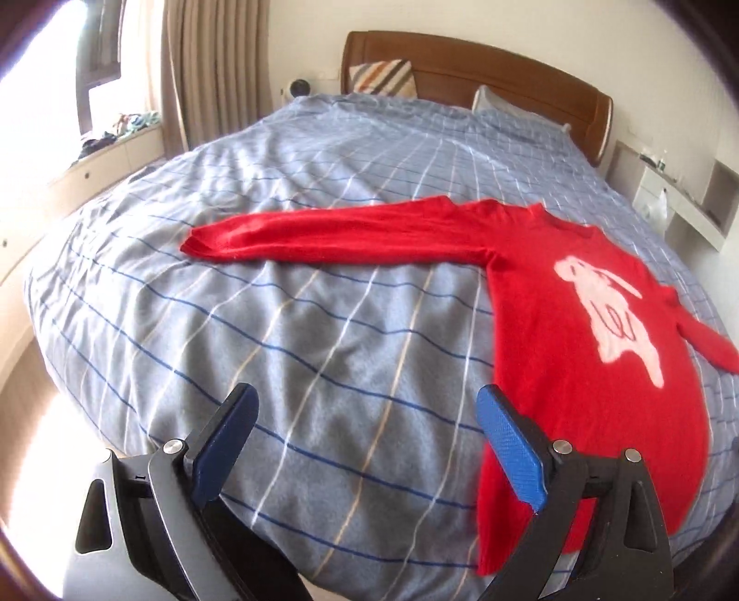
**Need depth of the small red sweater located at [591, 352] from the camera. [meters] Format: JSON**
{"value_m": 0.192}

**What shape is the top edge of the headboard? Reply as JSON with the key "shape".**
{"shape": "gently curved arch"}

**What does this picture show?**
A robot's or hand-held gripper's two pairs of jaws reach towards a bed in a bright room, where a red long-sleeved top is laid out on a checked cover.

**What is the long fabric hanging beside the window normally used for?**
It is a curtain, used to block light and give privacy.

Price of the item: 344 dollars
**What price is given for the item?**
344 dollars

